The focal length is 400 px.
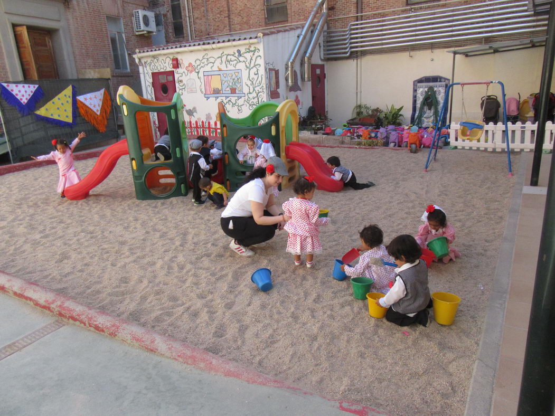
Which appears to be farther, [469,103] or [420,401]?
[469,103]

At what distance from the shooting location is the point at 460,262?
4.35 metres

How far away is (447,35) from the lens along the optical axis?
12.1m

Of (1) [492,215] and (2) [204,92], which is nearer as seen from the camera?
(1) [492,215]

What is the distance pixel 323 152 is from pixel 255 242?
274 inches

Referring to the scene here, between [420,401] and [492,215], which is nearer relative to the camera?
[420,401]

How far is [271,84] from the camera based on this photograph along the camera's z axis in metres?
12.9

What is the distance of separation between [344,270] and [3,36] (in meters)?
14.0

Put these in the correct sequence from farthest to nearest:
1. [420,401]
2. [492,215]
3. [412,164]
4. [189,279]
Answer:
[412,164]
[492,215]
[189,279]
[420,401]

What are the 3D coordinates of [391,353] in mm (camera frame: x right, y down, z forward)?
(854, 1089, 2986)

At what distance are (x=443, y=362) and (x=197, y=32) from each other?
18.3 meters

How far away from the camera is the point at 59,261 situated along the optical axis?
16.2 feet

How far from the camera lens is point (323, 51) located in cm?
1447

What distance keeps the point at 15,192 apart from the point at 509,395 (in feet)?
29.9

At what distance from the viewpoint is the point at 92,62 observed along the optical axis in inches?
605

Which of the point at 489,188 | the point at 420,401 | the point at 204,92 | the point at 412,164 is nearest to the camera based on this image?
the point at 420,401

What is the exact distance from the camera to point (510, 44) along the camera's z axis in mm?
10078

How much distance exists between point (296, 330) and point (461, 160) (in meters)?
7.58

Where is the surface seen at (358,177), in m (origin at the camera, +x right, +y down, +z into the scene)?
(1.69, -0.64, 8.30)

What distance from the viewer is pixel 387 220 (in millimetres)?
5660

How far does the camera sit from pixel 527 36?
11117 millimetres

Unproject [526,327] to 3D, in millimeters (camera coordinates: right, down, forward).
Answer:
(1919, 917, 3070)

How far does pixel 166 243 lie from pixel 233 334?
2.36 m
